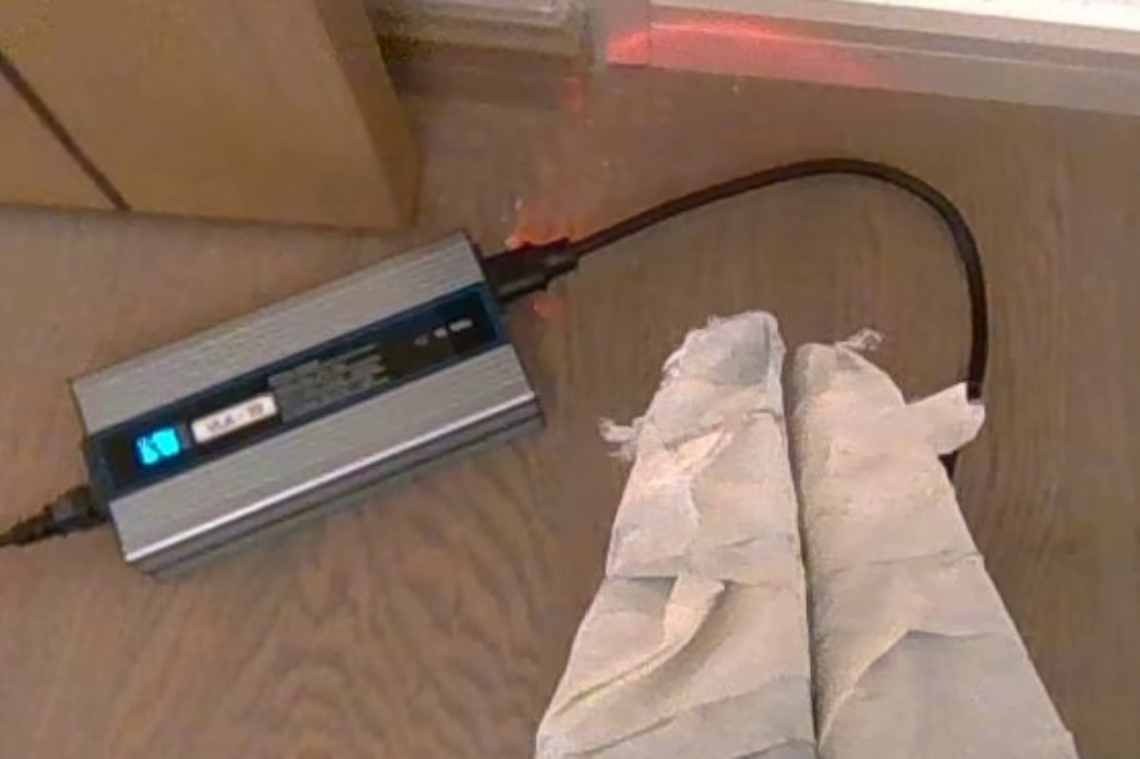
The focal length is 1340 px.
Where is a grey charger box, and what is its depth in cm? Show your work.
Position in the image: (357, 383)
Edge pixels: (97, 486), (502, 326)
Size in the image = sqrt((502 - 97)^2 + (486 - 326)^2) = 435 px
Physical size ≈ 22.5 cm
Distance from the camera = focal length * physical size / size in the image = 1340 * 22.5 / 435 = 69.3 cm
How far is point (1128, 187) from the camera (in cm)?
80.5
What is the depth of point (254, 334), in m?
0.719
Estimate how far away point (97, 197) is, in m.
0.756
